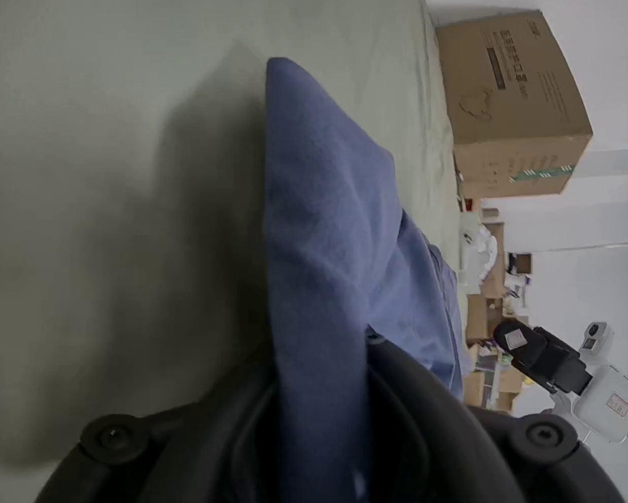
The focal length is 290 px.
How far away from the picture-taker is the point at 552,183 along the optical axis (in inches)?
35.34

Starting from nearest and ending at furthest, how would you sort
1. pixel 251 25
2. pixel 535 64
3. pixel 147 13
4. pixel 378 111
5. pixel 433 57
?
pixel 147 13 → pixel 251 25 → pixel 378 111 → pixel 433 57 → pixel 535 64

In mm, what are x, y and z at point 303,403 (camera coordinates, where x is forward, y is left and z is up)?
(69, 3, -39)

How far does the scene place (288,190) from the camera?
7.7cm

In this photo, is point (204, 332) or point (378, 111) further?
point (378, 111)

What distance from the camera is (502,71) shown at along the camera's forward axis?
28.37 inches

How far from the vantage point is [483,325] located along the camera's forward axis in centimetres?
157.8

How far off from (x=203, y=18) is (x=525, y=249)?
3383 mm

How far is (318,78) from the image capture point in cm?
13.1

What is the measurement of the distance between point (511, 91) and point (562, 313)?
2.94 meters

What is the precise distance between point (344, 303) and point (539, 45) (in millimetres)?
1237

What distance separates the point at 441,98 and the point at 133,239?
2.603ft

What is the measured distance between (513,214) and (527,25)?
2388mm

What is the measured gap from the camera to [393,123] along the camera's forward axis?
0.791ft

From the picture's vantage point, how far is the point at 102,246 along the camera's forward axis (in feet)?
0.19

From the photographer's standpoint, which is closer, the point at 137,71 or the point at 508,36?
the point at 137,71

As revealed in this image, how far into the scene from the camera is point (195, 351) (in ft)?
0.27

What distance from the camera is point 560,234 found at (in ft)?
7.72

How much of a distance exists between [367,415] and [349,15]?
23.8cm

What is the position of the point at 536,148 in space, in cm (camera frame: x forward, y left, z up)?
(70.4, -72.3, 30.5)

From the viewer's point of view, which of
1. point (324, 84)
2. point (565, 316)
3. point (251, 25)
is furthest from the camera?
point (565, 316)

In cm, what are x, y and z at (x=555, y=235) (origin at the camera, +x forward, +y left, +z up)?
(238.3, -258.0, 6.2)
